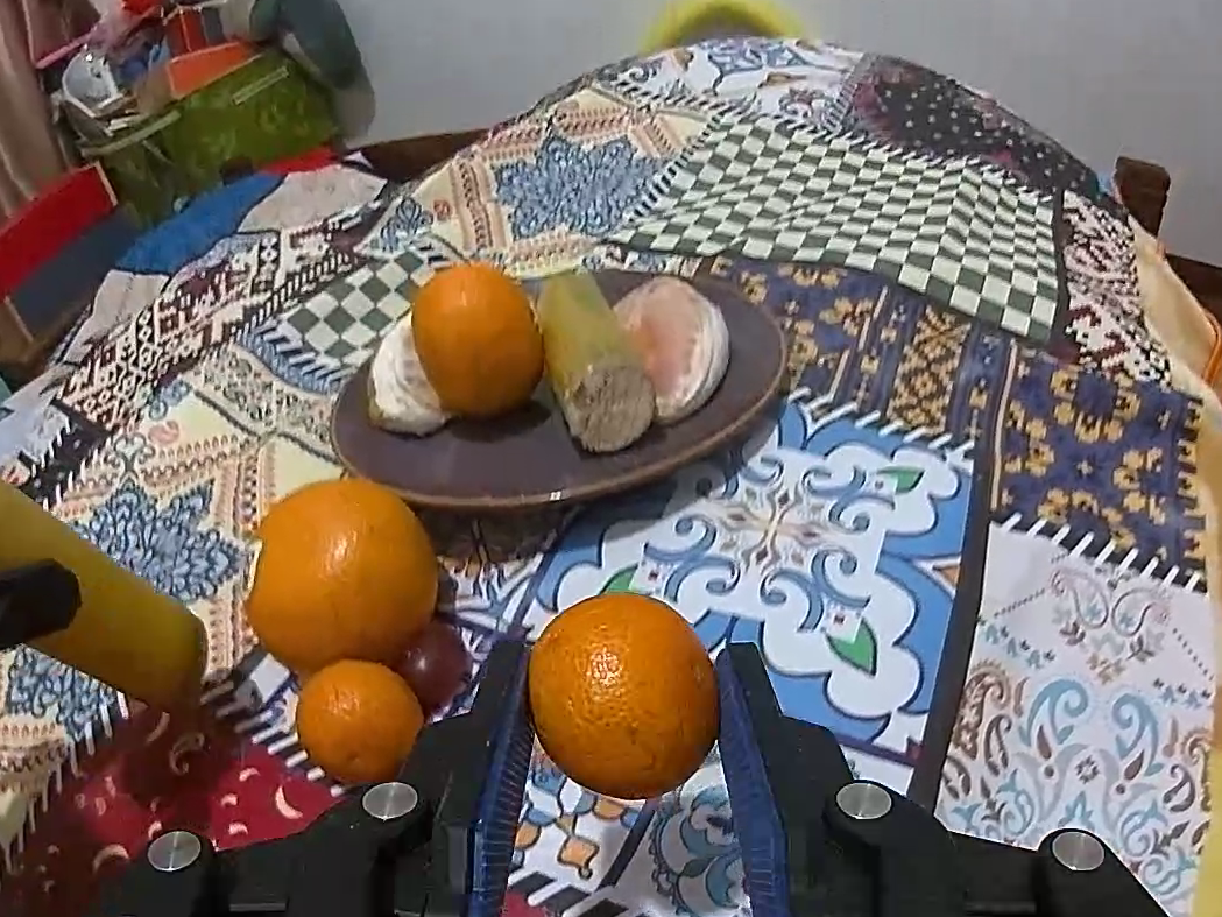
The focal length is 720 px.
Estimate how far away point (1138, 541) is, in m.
0.220
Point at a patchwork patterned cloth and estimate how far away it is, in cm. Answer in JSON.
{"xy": [997, 552], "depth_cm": 21.9}
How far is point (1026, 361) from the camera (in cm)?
26.9
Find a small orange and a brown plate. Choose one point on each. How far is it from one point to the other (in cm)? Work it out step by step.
Small orange: pixel (622, 678), depth ≈ 10.3 cm
Brown plate: pixel (524, 458), depth ≈ 27.5 cm
Gap in the image plane ≈ 5.4 cm
Depth gap = 27.5 − 10.3 = 17.2 cm
Straight-line distance = √(gap in the image plane² + depth gap²) = √(5.4² + 17.2²) = 18.0 cm
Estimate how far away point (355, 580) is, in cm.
19.9
